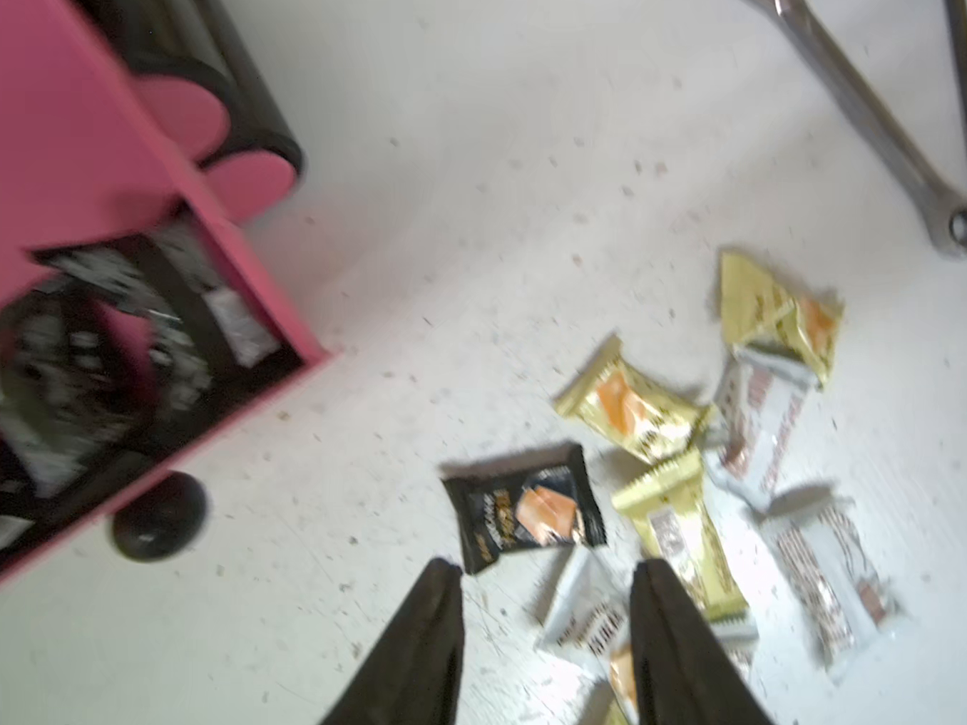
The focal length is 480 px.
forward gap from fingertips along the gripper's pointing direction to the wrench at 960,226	8.5 inches
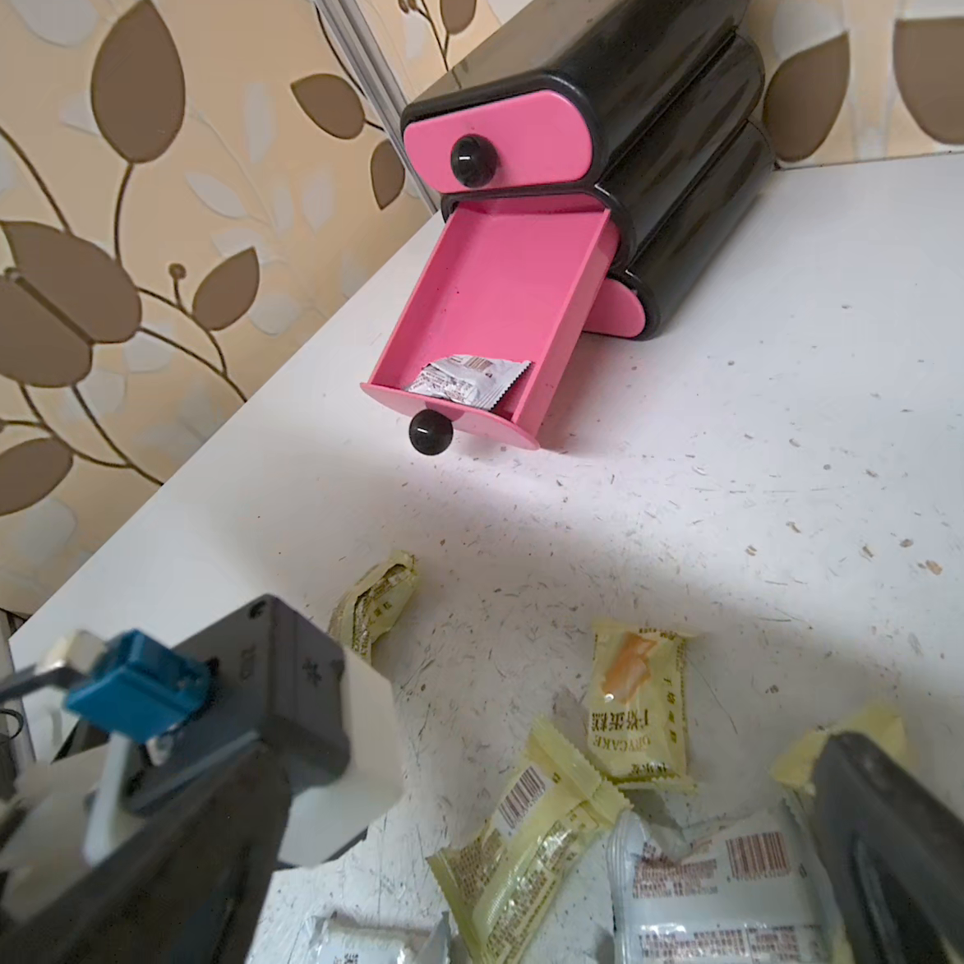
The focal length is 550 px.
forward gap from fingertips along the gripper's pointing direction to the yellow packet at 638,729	4.1 inches
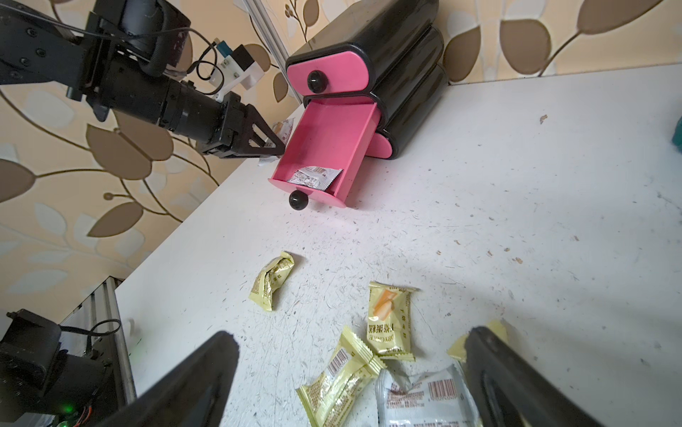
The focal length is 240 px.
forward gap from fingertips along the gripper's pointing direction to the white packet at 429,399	1.8 inches
